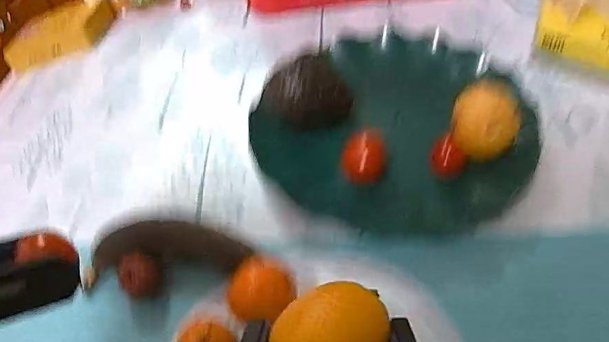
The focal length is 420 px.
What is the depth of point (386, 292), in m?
0.272
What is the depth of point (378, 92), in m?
0.368
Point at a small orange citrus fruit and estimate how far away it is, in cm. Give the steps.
Location: (262, 285)
Edge pixels: (236, 317), (281, 264)
Size in pixels = √((281 − 236)² + (317 − 264)²) = 70 px
Actual size ≈ 4.1 cm
Depth = focal length × actual size ÷ size in pixels = 420 × 4.1 ÷ 70 = 24.6 cm
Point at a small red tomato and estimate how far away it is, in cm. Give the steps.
Location: (365, 152)
Edge pixels: (363, 130), (363, 184)
Size in pixels = 184 − 130 = 54 px
Actual size ≈ 4.0 cm
Depth = focal length × actual size ÷ size in pixels = 420 × 4.0 ÷ 54 = 31.1 cm
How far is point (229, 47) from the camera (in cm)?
45.5
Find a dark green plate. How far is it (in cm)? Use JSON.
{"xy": [403, 83], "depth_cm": 37.3}
